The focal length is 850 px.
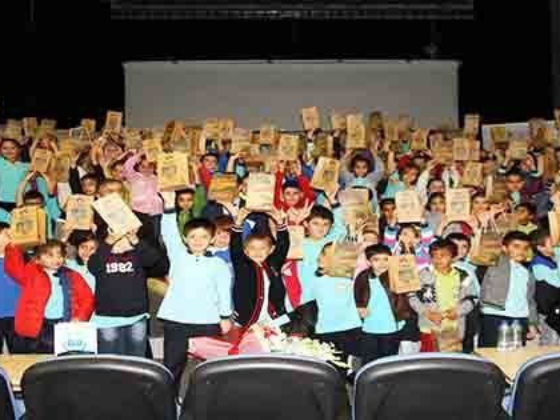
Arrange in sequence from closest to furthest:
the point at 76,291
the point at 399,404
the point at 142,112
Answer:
the point at 399,404, the point at 76,291, the point at 142,112

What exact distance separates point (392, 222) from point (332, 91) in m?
5.78

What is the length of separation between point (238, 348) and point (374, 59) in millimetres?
8759

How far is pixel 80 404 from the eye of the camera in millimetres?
2801

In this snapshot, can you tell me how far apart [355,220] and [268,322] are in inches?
40.8

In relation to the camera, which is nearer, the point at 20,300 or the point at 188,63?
the point at 20,300

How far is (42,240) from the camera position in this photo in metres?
4.79

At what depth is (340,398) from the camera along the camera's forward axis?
274 centimetres

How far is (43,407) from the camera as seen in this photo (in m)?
2.80

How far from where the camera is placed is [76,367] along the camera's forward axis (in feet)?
8.92

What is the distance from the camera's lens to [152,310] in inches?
253

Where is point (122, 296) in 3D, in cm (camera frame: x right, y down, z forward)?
(-91, 50, 489)

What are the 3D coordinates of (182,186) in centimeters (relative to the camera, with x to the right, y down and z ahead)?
(-59, -14, 509)

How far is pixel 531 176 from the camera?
7.68m

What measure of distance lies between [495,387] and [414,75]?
30.9ft

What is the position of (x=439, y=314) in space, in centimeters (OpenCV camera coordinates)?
(96, 63, 511)

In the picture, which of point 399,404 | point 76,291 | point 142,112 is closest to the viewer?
point 399,404

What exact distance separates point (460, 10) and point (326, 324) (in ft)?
22.5

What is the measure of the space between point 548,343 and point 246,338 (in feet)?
8.63

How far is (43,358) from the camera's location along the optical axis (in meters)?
3.72

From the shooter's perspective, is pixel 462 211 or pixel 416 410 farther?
pixel 462 211

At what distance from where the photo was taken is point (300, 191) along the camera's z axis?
20.5ft

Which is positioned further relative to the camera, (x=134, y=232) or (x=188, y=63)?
(x=188, y=63)
